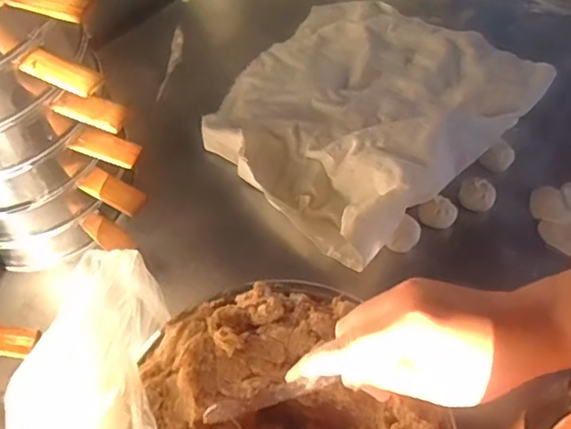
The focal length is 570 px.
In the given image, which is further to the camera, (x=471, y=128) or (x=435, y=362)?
(x=471, y=128)

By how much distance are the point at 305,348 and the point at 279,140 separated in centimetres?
33.3

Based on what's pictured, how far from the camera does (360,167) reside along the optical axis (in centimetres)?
67.0

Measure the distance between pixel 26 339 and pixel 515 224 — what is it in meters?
0.561

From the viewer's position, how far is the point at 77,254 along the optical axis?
2.279 feet

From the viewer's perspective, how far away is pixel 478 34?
0.839 m

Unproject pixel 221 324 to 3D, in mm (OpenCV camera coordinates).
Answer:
(-54, 91, 489)

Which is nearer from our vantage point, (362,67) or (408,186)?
(408,186)

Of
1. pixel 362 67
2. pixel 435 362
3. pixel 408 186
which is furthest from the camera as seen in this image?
pixel 362 67

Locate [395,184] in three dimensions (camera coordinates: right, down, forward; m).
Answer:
(0.123, -0.035, 0.644)

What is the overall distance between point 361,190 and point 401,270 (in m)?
0.103

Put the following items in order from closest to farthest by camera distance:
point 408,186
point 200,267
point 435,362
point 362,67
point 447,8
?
1. point 435,362
2. point 408,186
3. point 200,267
4. point 362,67
5. point 447,8

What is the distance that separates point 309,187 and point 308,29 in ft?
0.962

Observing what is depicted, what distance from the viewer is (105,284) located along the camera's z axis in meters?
0.492

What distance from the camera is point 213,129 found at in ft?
2.449

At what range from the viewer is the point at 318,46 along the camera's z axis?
83.7cm

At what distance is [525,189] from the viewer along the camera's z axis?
2.350 ft

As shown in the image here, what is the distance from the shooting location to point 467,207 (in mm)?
700

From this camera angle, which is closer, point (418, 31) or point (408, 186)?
point (408, 186)

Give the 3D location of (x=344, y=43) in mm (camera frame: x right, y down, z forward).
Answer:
(88, -254, 830)

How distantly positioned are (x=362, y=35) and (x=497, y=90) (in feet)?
0.703

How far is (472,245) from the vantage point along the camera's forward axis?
68.0cm

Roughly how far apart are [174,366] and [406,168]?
1.078 ft
